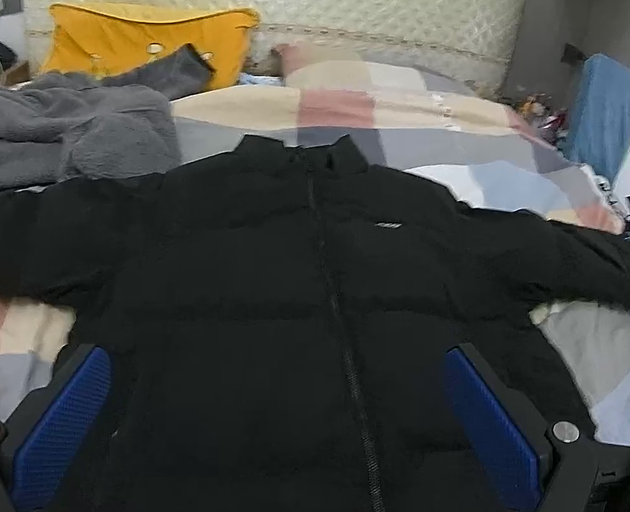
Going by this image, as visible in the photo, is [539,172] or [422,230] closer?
[422,230]

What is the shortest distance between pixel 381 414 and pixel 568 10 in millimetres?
1660

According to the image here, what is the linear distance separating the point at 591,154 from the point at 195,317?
1.31 metres

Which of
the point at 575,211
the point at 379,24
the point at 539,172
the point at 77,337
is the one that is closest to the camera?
the point at 77,337

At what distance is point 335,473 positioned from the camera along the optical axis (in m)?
0.27

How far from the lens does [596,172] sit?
3.601ft

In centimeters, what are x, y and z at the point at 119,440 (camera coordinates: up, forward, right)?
(-15.4, 26.9, -15.5)

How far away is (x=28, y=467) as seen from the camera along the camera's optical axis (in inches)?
2.28

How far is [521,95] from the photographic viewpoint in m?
1.34

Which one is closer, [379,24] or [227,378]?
[227,378]

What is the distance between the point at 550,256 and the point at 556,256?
0.044 feet

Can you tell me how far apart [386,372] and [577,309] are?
369 mm

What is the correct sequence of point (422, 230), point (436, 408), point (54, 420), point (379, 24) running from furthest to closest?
point (379, 24) → point (422, 230) → point (436, 408) → point (54, 420)

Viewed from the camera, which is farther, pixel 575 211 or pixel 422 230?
pixel 575 211

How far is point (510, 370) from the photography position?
395 mm

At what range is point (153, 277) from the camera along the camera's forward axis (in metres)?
0.41

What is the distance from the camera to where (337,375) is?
1.109 feet

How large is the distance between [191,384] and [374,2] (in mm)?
1204

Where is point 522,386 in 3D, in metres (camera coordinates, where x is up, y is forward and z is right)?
(-0.146, 0.379, 0.233)

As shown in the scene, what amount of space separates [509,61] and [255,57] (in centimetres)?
95.4

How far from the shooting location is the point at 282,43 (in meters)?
1.10

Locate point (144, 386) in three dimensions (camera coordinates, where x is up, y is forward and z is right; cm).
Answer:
(-11.9, 31.4, -14.8)

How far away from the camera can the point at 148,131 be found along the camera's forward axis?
1.948 ft
